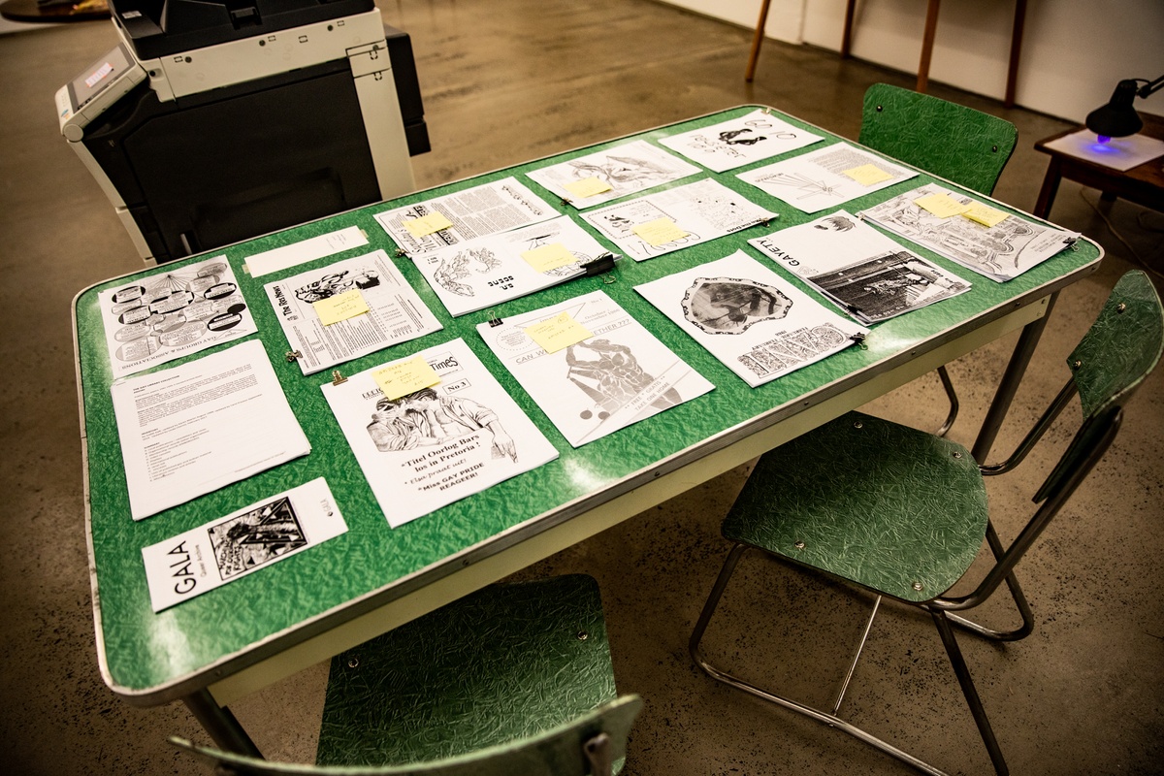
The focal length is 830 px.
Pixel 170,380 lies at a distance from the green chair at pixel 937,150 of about 139.6 centimetres.
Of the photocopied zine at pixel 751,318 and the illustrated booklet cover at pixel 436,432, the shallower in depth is the illustrated booklet cover.
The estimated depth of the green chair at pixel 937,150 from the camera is 159.6 centimetres.
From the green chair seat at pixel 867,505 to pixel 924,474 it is 11.7 centimetres.
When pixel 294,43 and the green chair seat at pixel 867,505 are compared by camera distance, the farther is pixel 294,43.
